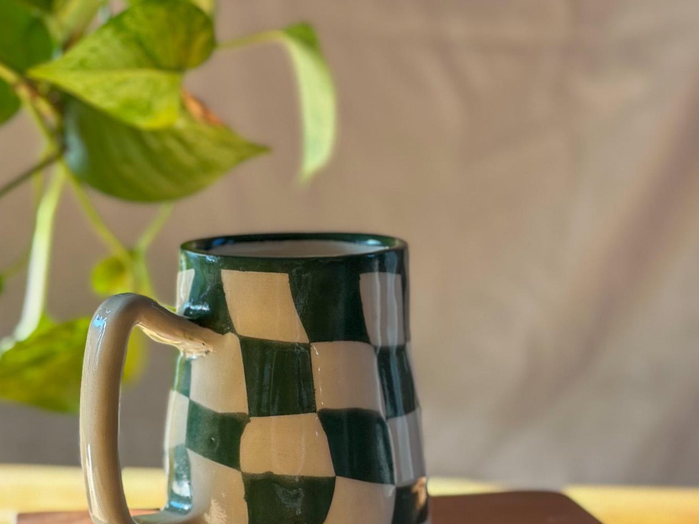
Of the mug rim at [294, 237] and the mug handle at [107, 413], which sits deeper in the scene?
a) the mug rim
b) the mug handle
a)
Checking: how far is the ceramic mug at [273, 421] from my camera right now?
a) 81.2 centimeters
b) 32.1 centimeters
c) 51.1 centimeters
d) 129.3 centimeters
c)
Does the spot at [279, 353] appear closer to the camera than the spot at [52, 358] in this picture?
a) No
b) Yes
b)
